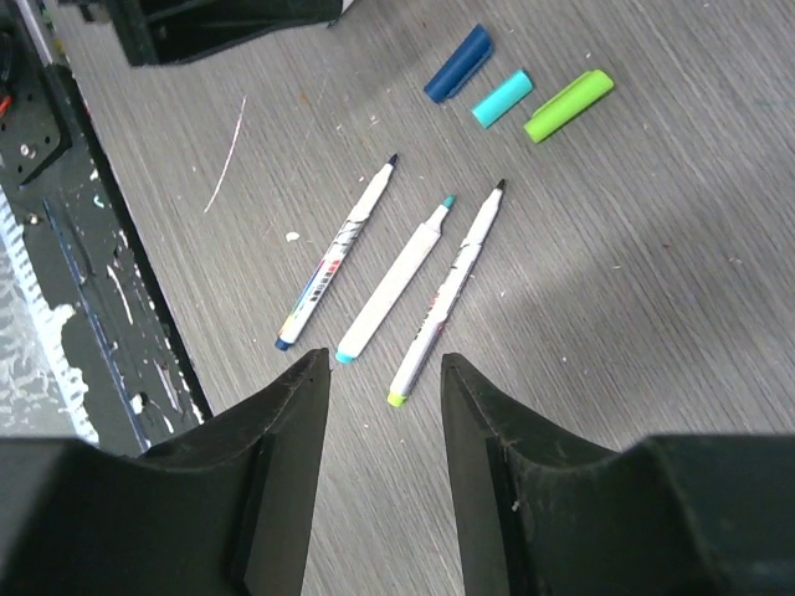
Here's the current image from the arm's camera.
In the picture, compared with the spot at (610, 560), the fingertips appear higher.
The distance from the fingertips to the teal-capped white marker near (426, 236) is 125 millimeters.
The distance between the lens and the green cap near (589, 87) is 224 millimeters.
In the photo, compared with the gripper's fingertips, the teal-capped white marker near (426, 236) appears higher.
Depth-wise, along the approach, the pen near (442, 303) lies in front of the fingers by 84 millimeters.
